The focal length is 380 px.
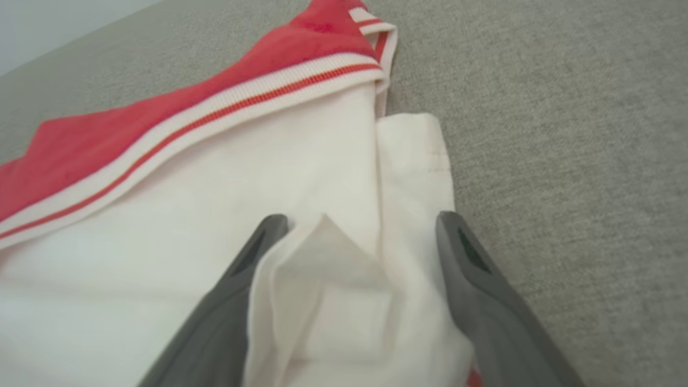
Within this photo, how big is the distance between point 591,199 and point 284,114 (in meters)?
0.10

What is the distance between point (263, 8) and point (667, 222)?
22.4cm

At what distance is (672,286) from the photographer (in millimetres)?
74

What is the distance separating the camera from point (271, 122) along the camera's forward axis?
135mm

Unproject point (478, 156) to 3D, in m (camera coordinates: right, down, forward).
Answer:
(0.040, -0.011, 0.110)

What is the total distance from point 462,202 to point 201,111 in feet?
0.30

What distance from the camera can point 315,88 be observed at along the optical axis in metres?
0.12

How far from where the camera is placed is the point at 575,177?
95mm

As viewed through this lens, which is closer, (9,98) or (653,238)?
(653,238)

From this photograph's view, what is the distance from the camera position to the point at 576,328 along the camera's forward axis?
0.08 metres

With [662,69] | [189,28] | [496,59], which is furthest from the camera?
[189,28]

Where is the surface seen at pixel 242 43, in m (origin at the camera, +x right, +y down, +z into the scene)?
(-0.052, -0.079, 0.206)

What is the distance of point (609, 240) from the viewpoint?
0.08 m

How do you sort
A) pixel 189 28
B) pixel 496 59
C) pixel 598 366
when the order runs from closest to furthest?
pixel 598 366
pixel 496 59
pixel 189 28

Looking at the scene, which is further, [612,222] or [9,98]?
[9,98]

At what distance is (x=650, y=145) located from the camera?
93mm

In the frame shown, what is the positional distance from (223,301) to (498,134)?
88 millimetres

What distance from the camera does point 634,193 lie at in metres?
0.09

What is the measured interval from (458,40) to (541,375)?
0.403 ft

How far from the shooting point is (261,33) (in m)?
0.20

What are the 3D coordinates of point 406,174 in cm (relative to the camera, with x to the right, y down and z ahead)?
(1.9, -0.6, 11.3)

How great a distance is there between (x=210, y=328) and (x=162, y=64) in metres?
0.20

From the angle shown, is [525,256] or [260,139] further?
[260,139]
